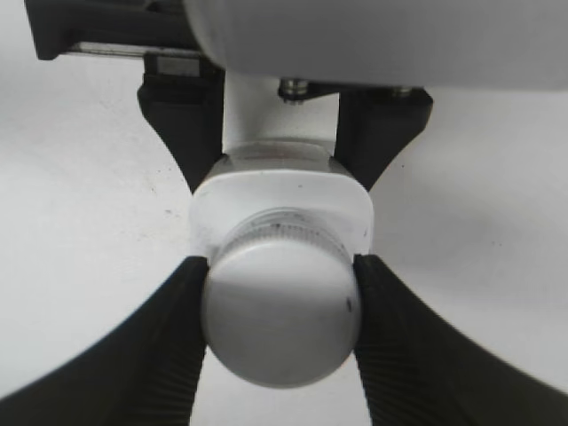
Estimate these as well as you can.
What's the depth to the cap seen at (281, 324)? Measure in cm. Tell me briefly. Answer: Maybe 10.2 cm.
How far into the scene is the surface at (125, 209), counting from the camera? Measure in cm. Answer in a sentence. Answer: It's 22.7 cm away.
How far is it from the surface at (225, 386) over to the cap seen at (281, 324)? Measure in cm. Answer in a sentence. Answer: I get 16.4 cm.
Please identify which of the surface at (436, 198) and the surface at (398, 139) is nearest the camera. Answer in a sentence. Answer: The surface at (398, 139) is closer.
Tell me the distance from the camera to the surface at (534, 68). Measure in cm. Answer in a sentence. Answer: It's roughly 6.7 cm from the lens.
